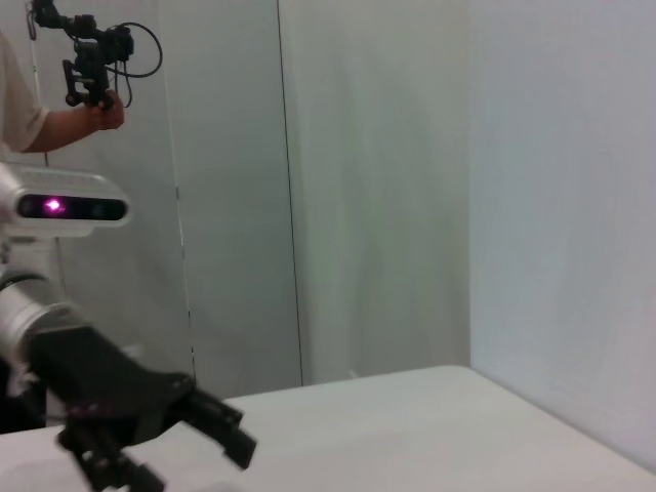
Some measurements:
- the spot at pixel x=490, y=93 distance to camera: 0.8m
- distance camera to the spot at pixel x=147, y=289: 1.9m
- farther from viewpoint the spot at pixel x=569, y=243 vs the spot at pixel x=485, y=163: the spot at pixel x=485, y=163
